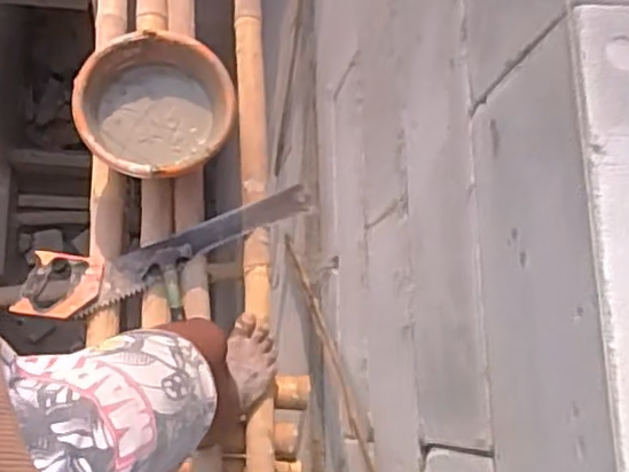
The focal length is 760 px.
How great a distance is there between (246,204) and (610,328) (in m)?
0.865

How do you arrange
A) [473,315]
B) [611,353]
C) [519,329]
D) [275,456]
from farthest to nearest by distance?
[275,456], [473,315], [519,329], [611,353]

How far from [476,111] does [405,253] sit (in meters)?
0.241

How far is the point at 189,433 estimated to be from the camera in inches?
27.22

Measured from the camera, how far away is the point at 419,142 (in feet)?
3.081

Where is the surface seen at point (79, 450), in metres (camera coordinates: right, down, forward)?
(-0.166, 0.152, 0.513)

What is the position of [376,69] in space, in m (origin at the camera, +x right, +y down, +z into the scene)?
(0.080, -0.240, 1.154)

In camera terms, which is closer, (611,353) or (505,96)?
(611,353)

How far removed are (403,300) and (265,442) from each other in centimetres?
46.2

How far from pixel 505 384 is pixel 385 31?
594 millimetres

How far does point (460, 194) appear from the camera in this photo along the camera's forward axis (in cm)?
83.1

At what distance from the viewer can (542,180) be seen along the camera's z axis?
67.2 centimetres

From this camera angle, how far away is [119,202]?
1329 millimetres

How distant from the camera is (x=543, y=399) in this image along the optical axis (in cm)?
66.3

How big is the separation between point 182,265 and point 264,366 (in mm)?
220

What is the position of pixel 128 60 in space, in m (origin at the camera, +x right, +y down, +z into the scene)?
(-0.309, -0.289, 1.230)

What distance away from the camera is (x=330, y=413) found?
137.9cm

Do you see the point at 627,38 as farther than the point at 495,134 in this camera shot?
No

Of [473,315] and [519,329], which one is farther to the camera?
[473,315]

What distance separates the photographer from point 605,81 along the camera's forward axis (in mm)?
602

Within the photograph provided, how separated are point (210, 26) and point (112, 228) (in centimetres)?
86.4

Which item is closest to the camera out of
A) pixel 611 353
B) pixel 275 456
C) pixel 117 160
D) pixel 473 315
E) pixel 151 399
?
pixel 611 353

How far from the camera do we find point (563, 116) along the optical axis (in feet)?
2.157
